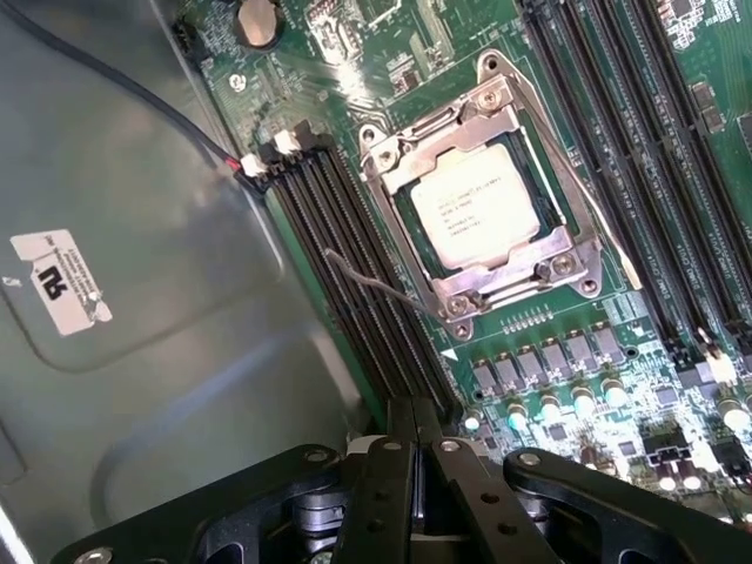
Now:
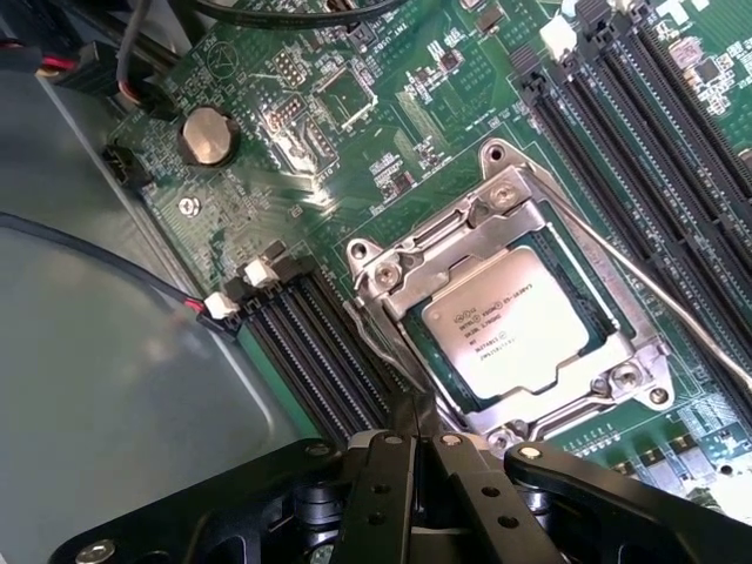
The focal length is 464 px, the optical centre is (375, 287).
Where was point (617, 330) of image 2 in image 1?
[563, 225]
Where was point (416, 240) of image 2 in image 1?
[414, 130]
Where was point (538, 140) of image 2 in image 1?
[528, 55]
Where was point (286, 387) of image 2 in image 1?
[297, 243]
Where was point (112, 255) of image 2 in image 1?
[173, 110]
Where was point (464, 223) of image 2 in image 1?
[455, 120]
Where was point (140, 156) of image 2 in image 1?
[202, 33]
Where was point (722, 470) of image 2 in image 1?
[628, 353]
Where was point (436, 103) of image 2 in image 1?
[448, 12]
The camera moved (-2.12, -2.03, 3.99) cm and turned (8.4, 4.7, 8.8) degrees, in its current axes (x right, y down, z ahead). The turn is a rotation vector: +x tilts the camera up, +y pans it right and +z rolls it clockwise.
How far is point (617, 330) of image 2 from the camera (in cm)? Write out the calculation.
In image 1: (563, 225)
Lens distortion: small
Without the rotation = (563, 225) rotated by (-8.4, -4.7, -8.8) degrees = (512, 270)
Disparity in x = 512 - 617 = -105 px
Pixels from centre = 512 - 375 = 137 px
Depth = (focal length · move right - pixels from centre · move ahead) / disparity = (464 · (-2.12) - 137 · 3.99) / (-105) = (-983.68 - 546.63) / (-105) = -1530.31 / (-105) = 14.6 cm
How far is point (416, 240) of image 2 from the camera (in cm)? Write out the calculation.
In image 1: (414, 130)
Lens distortion: small
Without the rotation = (414, 130) rotated by (-8.4, -4.7, -8.8) degrees = (357, 202)
Disparity in x = 357 - 416 = -59 px
Pixels from centre = 357 - 375 = -18 px
Depth = (focal length · move right - pixels from centre · move ahead) / disparity = (464 · (-2.12) - (-18) · 3.99) / (-59) = (-983.68 - (-71.82)) / (-59) = -911.86 / (-59) = 15.5 cm
